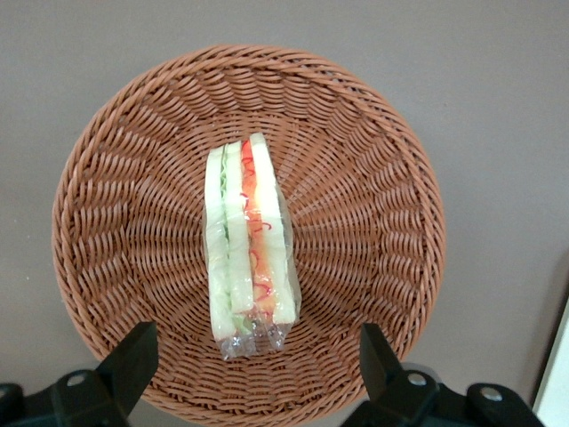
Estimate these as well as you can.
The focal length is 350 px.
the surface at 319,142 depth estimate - 29 centimeters
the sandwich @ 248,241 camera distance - 21 centimeters
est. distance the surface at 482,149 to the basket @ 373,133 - 12 centimeters
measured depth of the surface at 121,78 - 29 centimeters
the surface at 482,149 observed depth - 30 centimeters
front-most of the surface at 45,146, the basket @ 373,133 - The basket @ 373,133
